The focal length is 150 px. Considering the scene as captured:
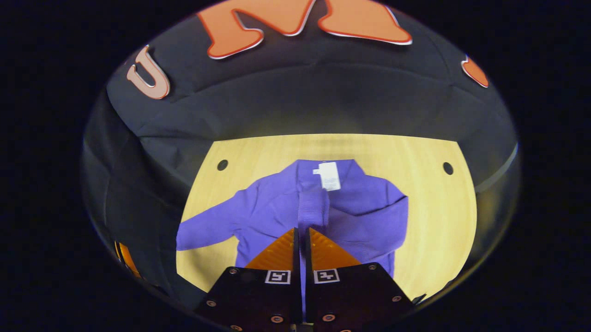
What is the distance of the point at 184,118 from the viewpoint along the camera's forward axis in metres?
0.386

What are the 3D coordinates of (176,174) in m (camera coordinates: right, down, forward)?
(-0.779, 0.037, 0.728)

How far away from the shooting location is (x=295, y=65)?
0.212 meters

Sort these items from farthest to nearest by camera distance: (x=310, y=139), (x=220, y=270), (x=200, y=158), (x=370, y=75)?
(x=200, y=158)
(x=310, y=139)
(x=220, y=270)
(x=370, y=75)

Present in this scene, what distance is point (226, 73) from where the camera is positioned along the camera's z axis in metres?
0.226

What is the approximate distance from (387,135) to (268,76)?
0.442 meters

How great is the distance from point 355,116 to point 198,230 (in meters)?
0.650

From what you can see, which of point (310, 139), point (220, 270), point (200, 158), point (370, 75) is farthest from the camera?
point (200, 158)

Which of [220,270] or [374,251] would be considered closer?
[374,251]

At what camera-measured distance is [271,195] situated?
408 millimetres

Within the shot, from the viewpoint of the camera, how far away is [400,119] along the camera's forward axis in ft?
1.069

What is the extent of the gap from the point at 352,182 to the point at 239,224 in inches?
13.82

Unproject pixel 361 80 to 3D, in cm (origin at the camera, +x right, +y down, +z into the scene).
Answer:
(13.3, -20.7, 22.6)

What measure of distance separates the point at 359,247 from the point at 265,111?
18.38 inches

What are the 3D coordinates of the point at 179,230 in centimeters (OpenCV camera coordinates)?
(-45.9, 27.1, 39.6)

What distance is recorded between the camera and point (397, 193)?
32.9 cm

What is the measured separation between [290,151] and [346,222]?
30.9 cm

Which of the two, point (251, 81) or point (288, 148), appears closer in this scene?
point (251, 81)

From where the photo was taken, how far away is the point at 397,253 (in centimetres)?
25.6

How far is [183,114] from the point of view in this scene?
36.1 cm

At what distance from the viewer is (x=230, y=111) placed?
14.67 inches

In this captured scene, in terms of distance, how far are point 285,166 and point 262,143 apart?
16.3 cm

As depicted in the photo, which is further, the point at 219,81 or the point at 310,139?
the point at 310,139
